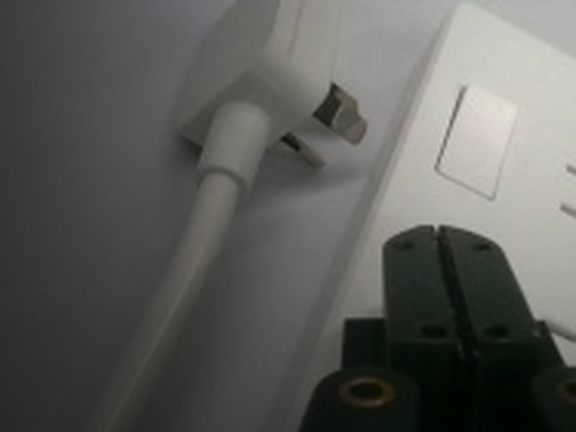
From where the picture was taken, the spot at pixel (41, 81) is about 15 cm away.
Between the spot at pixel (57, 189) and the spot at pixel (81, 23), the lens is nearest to the spot at pixel (57, 189).
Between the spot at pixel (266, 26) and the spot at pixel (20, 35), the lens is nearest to the spot at pixel (266, 26).
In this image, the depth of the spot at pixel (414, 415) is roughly 6 cm.
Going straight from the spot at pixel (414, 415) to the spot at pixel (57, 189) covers 10 cm.
